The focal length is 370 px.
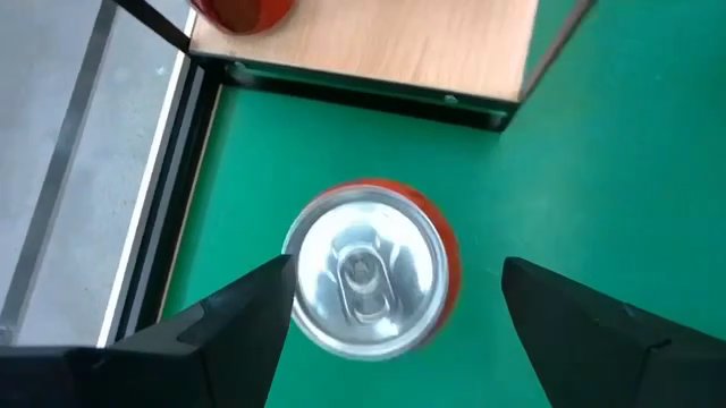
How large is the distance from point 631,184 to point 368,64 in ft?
0.56

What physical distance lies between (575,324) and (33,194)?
170.4cm

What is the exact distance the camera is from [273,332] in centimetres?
8.8

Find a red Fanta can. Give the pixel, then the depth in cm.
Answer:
(369, 270), 11.3 cm

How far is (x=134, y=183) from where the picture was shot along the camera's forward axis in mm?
1215

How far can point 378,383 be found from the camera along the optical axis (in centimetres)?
22.9

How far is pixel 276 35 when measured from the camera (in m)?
0.21

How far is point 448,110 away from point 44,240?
5.075 feet

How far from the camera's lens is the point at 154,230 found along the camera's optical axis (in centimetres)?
24.5

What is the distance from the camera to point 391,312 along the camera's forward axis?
111 millimetres

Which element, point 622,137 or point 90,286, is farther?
point 90,286

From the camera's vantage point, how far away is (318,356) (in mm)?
236

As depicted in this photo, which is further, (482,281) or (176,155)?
(176,155)

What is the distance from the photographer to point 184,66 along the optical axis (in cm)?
25.4

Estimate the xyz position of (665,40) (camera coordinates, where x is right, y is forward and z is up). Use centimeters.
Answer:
(18.3, 22.3, 10.2)

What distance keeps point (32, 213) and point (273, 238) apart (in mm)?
1499

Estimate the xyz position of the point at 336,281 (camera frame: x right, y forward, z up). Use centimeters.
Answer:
(-0.9, 11.3, -2.3)

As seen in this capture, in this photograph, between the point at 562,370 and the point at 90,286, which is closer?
the point at 562,370
